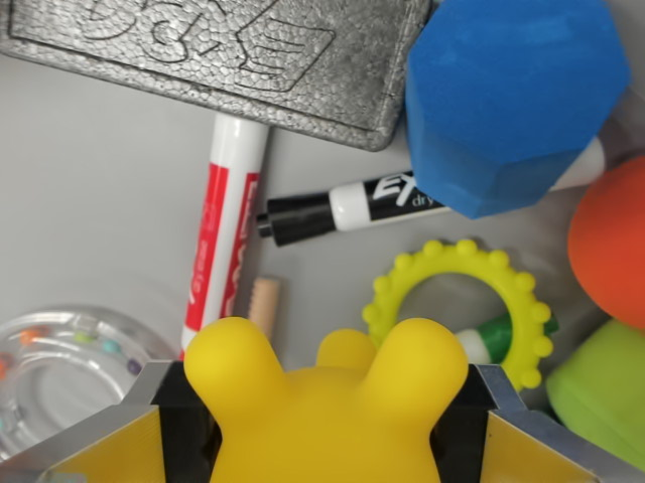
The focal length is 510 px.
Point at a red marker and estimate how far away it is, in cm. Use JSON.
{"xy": [224, 231], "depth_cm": 18.2}
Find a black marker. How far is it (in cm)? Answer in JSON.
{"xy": [343, 209], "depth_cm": 18.1}
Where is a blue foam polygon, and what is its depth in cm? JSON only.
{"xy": [509, 96], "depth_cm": 12.9}
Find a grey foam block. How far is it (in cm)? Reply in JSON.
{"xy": [232, 50], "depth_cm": 15.7}
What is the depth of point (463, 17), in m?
0.14
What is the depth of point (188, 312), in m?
0.20
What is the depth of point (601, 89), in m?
0.12
